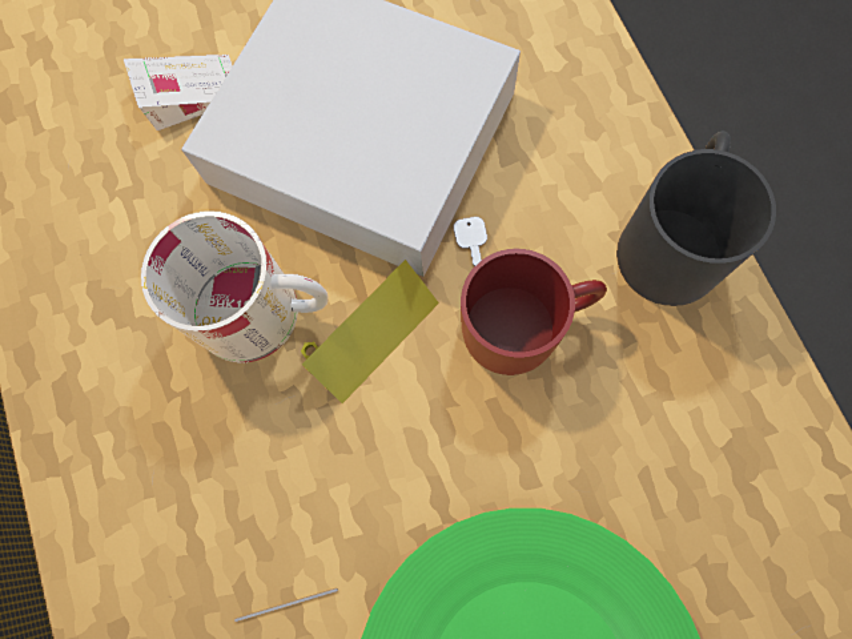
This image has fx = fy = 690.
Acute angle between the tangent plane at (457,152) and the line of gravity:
90 deg
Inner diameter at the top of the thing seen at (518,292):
3 inches
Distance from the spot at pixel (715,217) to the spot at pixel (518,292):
6 inches
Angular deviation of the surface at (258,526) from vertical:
90 deg
